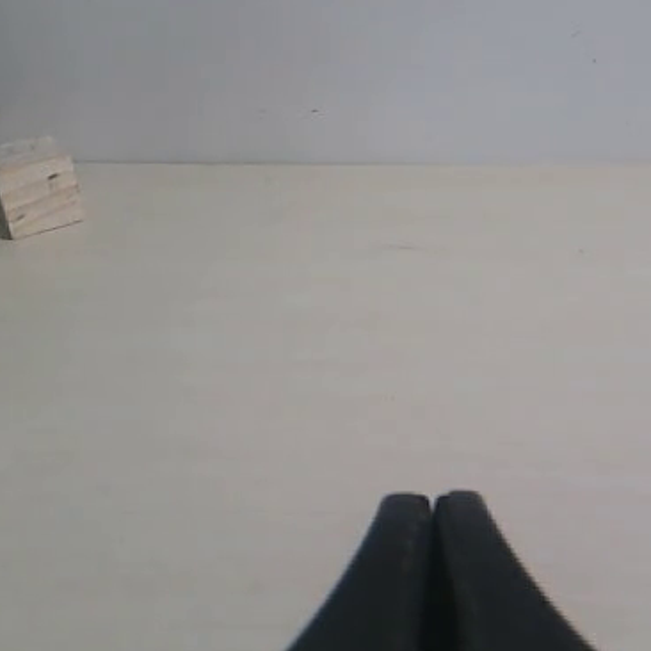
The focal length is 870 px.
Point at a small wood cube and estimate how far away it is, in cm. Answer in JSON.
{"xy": [31, 178], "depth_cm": 57.9}
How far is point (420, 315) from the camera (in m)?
0.501
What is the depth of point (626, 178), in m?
0.659
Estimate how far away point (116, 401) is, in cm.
43.9
